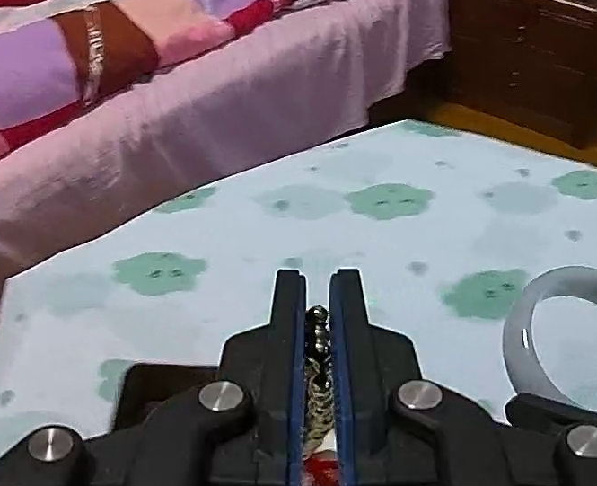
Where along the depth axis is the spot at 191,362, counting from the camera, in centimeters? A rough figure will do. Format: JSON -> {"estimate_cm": 33}
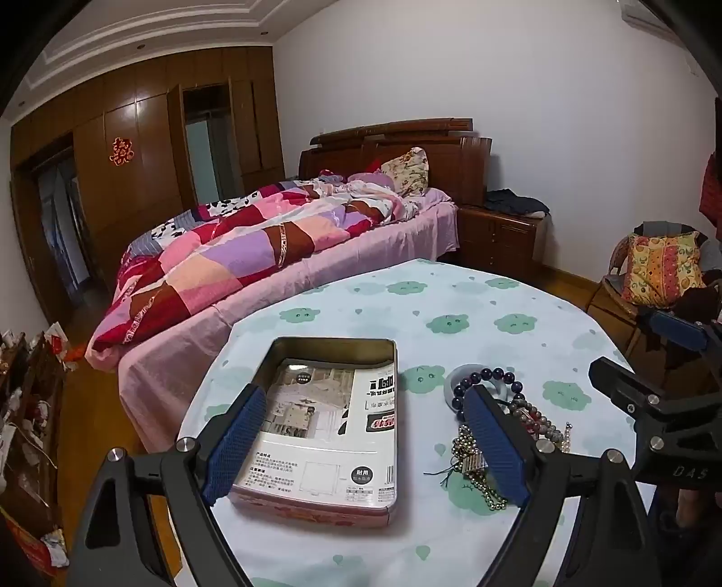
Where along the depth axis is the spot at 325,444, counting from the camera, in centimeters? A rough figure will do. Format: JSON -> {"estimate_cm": 24}
